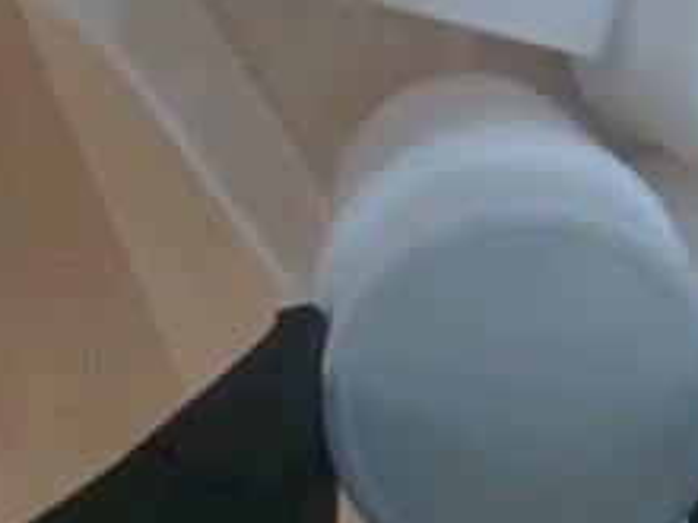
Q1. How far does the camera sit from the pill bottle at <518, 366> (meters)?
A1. 0.091 meters

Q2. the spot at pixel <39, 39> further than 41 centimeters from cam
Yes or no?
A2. no

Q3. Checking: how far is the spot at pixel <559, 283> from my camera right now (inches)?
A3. 3.5 inches

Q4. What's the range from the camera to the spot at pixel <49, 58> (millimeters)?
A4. 170 millimeters

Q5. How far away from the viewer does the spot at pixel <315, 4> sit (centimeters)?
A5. 17.4 centimeters

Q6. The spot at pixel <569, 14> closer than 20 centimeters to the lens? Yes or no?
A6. yes

